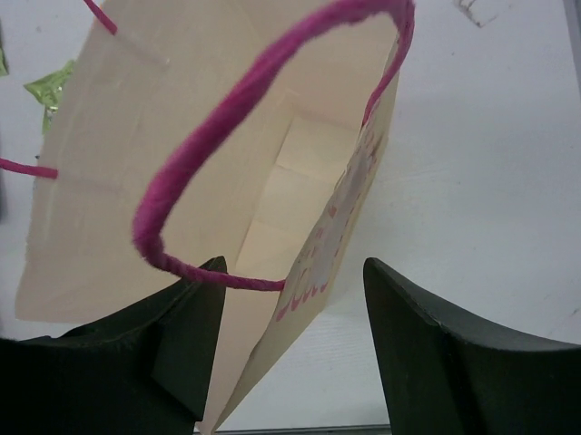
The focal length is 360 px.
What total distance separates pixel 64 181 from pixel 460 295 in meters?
0.366

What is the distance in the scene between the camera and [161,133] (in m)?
0.221

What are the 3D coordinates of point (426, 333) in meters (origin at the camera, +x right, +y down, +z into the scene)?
(0.028, 0.024, 0.078)

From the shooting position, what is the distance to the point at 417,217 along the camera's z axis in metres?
0.388

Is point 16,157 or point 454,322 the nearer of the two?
point 454,322

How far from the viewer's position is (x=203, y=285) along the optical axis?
0.114 metres

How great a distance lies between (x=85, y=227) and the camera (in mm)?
210

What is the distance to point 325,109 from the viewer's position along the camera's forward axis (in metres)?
0.391

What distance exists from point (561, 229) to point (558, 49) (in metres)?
0.190

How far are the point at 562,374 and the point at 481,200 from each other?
1.233 feet

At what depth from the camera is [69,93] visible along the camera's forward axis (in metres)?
0.162

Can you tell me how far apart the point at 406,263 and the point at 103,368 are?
0.365 m

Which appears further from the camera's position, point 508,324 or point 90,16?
point 90,16

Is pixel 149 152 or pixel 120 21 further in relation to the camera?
pixel 149 152

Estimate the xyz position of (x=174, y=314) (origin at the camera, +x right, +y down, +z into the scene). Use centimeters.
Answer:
(-3.0, 2.3, 8.7)

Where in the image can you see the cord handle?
(227, 128)

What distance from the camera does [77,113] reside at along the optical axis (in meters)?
0.167

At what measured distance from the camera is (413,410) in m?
0.086
